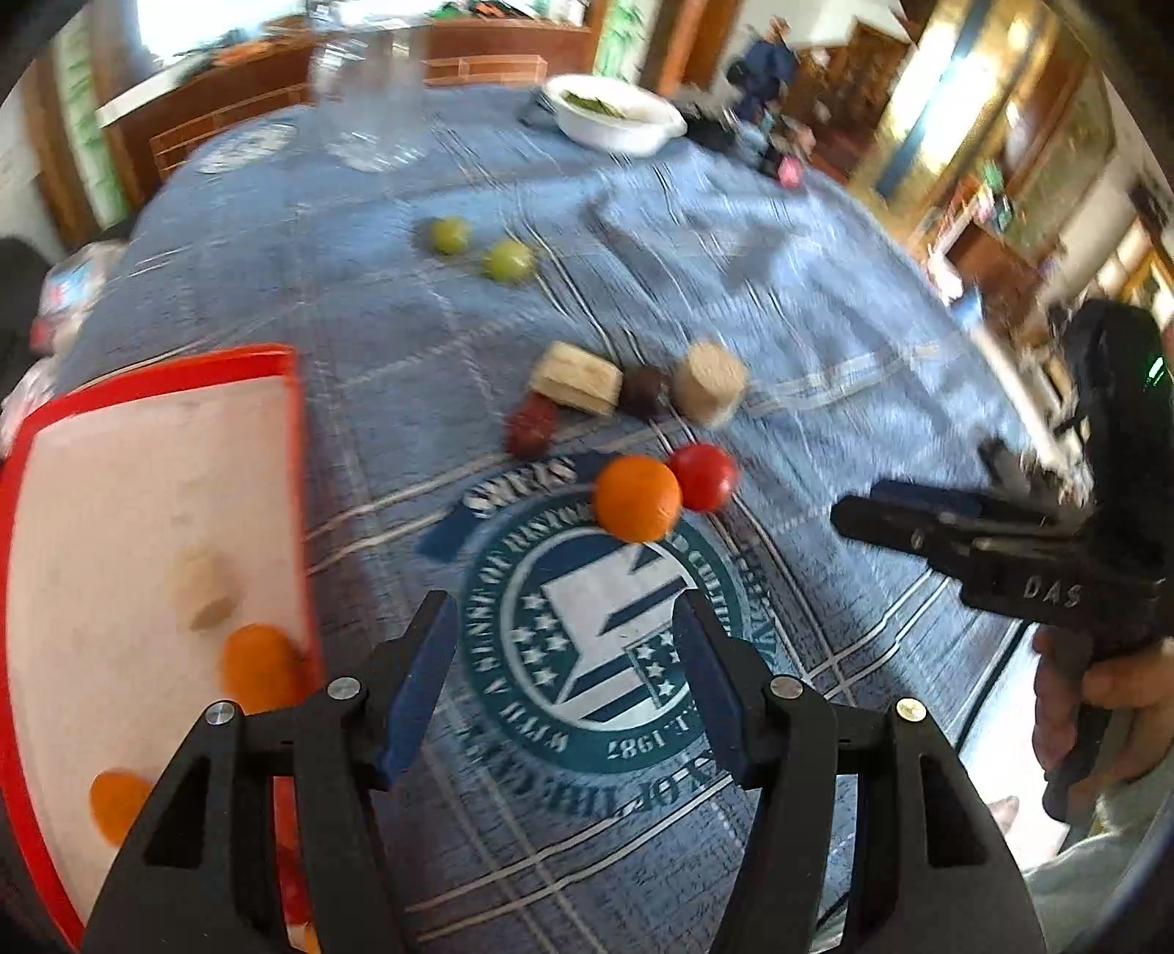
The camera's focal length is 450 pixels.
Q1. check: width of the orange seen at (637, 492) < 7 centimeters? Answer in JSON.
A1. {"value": true}

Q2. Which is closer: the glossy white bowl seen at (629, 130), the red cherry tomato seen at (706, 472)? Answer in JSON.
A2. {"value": "red cherry tomato"}

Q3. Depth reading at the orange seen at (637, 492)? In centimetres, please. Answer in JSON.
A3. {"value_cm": 17.1}

